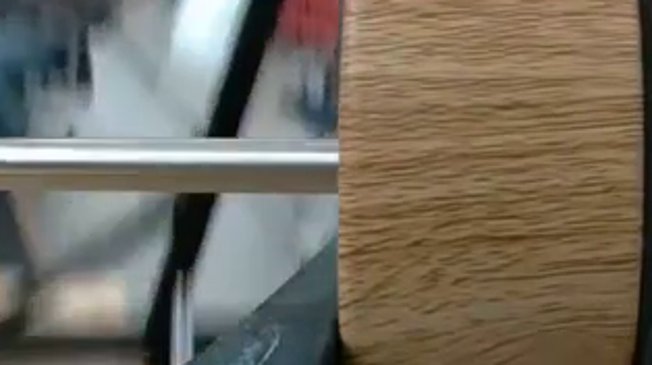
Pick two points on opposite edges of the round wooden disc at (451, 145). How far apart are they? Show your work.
Real size ≈ 3.3 cm
Edges: (341, 144), (643, 148)
Size in the image = √((643 − 341)² + (148 − 144)²) = 302 px
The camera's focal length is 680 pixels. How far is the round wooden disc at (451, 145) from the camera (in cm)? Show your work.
Depth = focal length × real size / size in the image = 680 × 3.3 / 302 = 7.4 cm
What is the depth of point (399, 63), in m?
0.075
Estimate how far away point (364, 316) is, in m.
0.072
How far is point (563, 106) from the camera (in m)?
0.074
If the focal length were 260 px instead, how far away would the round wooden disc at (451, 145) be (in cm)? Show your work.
Depth = focal length × real size / size in the image = 260 × 3.3 / 302 = 2.8 cm
